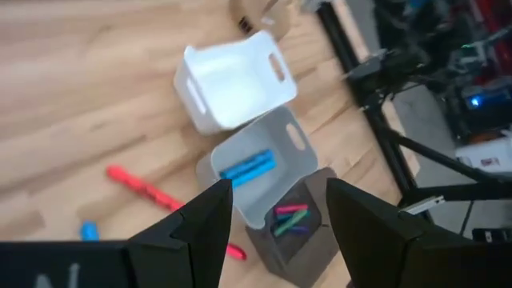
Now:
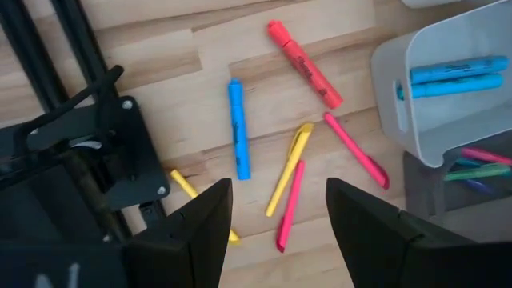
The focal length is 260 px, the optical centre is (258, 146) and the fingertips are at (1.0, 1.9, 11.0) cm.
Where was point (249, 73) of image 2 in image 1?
[99, 212]
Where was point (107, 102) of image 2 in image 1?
out of view
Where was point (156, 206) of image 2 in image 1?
out of view
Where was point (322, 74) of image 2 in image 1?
[164, 193]
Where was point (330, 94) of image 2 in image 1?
[175, 206]
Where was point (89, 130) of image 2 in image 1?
out of view
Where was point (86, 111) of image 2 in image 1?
out of view
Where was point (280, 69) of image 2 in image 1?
[127, 200]
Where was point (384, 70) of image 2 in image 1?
[205, 177]
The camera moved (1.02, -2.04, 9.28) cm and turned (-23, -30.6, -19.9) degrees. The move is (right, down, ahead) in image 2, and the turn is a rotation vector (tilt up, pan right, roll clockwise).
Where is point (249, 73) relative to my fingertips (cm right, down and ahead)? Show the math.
Match in image 1: (99, 212)
Lens distortion: small, but the parallax is too slight for a reliable depth
Estimated depth ≈ 30.1 cm
Right of the camera = (x - centre x) * depth / focal length = (249 - 258) * 30.1 / 260 = -1.0 cm
Down from the camera = (y - centre y) * depth / focal length = (73 - 146) * 30.1 / 260 = -8.5 cm
From the fingertips = (right, down, depth) - fingertips = (-1.0, -8.5, 30.1) - (1.0, 1.9, 11.0) = (-2.0, -10.4, 19.1) cm
Is that point where the fingertips would close? no
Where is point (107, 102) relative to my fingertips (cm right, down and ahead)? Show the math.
Match in image 1: out of view, so can't triangulate
Estimated depth ≈ 27.4 cm
Right of the camera ≈ -16.1 cm
Down from the camera ≈ -4.7 cm
From the fingertips = (right, down, depth) - fingertips = (-16.1, -4.7, 27.4) - (1.0, 1.9, 11.0) = (-17.1, -6.6, 16.4) cm
Is that point where the fingertips would close? no
